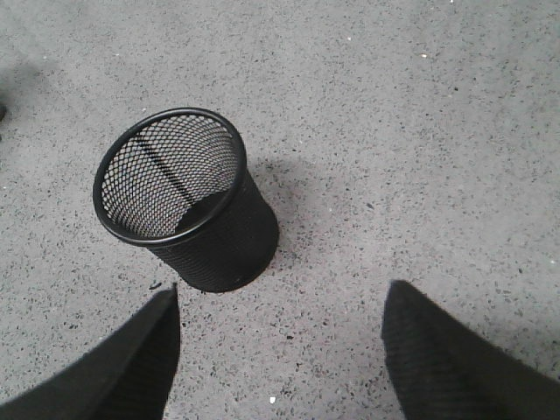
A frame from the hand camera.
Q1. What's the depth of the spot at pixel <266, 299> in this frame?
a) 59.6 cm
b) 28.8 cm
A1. b)

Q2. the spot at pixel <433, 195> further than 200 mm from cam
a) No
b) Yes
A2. b)

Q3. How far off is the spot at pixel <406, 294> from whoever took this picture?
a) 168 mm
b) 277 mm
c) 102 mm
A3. c)

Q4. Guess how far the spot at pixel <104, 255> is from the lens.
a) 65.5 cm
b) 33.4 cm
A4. b)

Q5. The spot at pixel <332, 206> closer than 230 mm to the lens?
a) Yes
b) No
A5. b)

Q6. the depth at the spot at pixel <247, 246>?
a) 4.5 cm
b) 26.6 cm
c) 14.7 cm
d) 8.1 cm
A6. b)

